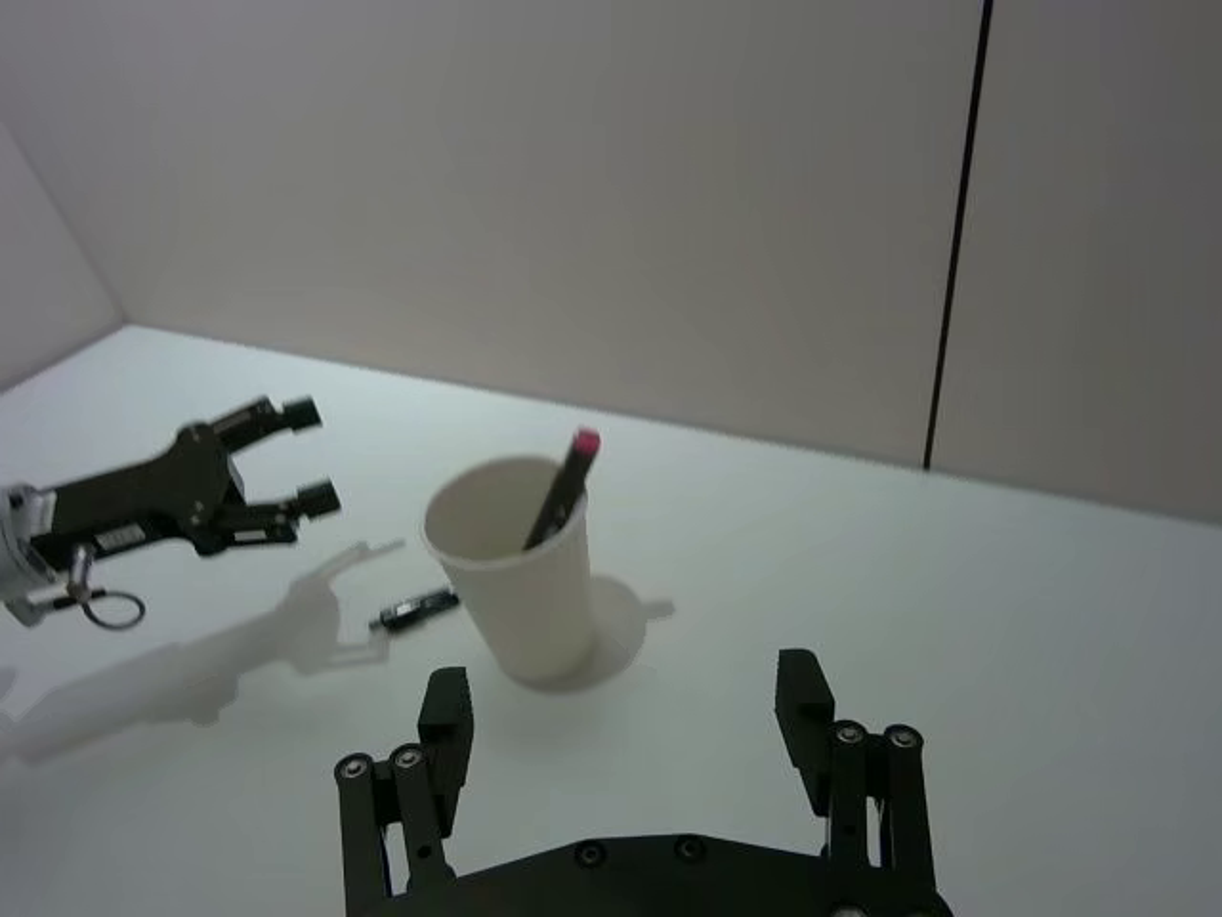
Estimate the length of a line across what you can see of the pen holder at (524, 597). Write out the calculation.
Real size ≈ 12.7 cm
Opposite edges: (473, 469), (587, 654)
Size in the image = √((587 − 473)² + (654 − 469)²) = 217 px
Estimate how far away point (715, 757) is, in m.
0.39
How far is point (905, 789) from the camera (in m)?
0.14
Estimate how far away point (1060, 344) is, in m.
0.43
